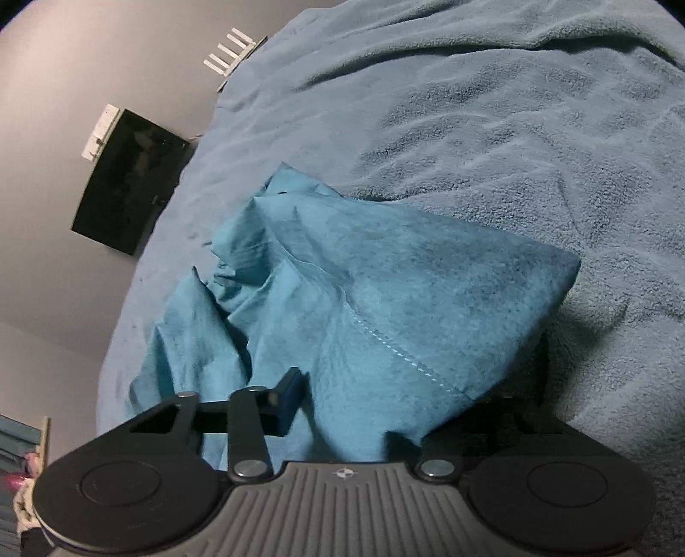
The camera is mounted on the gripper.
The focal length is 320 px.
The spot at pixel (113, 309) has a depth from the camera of 187.1 centimeters.
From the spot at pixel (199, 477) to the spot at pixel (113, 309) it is 247.7 centimeters.
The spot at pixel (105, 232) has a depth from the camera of 153.7 centimeters.
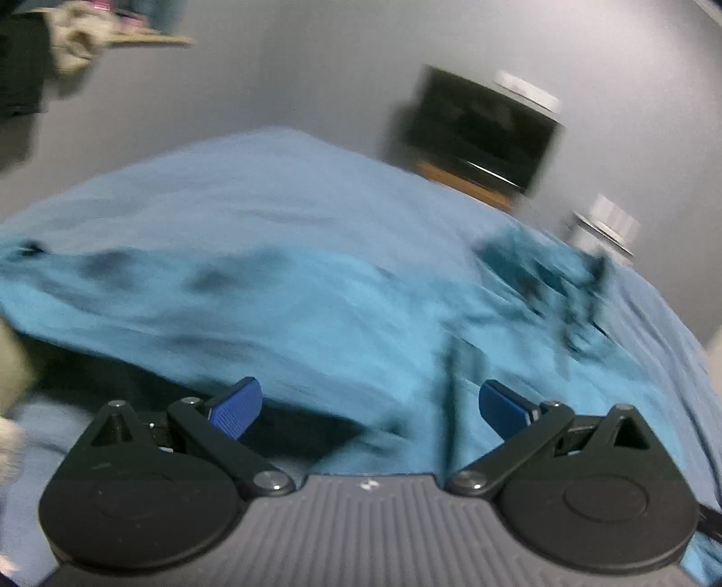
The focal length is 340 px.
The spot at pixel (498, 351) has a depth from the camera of 50.8 centimeters.
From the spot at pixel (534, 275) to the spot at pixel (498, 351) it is 20.7 centimeters.
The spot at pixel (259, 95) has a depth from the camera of 208.1 centimeters.
